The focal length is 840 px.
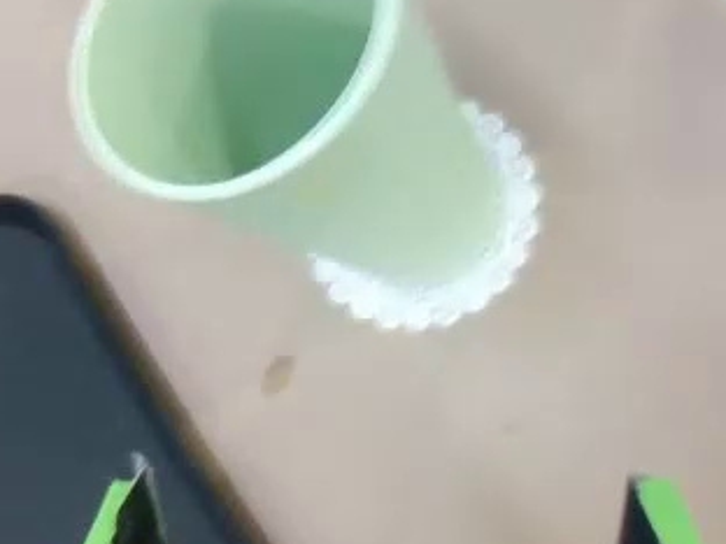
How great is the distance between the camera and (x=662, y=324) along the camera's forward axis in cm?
29.0

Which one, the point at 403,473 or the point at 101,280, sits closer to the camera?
the point at 403,473

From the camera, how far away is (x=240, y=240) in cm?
35.9

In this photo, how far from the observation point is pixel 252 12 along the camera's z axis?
0.799 feet

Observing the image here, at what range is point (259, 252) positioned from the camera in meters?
0.354

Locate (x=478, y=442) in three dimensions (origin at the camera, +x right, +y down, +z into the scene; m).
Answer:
(0.042, 0.063, 0.305)

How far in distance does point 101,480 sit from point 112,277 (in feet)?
0.304

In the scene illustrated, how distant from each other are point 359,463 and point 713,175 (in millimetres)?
173

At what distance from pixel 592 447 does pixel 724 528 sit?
0.057 metres

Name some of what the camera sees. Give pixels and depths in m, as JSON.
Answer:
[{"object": "mint cup", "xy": [280, 82], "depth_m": 0.278}]

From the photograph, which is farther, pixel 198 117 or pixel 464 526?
pixel 464 526

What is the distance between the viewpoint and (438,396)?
0.314 m

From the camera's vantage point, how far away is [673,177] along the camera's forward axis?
0.984 ft

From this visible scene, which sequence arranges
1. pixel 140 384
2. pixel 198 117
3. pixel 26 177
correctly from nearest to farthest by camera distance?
pixel 198 117
pixel 140 384
pixel 26 177

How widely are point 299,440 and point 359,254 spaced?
11.0 cm

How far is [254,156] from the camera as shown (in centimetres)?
28.8

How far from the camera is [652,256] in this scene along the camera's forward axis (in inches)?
11.67

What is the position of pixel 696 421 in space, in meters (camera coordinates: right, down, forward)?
(0.117, 0.053, 0.279)
